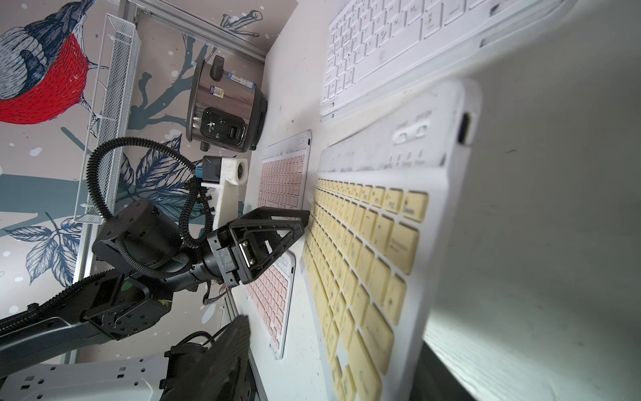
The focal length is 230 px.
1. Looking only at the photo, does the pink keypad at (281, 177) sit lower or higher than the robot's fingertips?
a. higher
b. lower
a
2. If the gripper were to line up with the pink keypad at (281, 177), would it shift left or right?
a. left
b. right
a
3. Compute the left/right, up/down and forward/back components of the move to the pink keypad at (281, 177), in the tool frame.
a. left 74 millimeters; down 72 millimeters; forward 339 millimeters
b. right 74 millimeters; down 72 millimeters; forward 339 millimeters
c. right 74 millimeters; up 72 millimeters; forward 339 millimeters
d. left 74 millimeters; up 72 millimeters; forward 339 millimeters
a
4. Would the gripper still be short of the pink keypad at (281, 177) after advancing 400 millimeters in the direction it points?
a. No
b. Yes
a
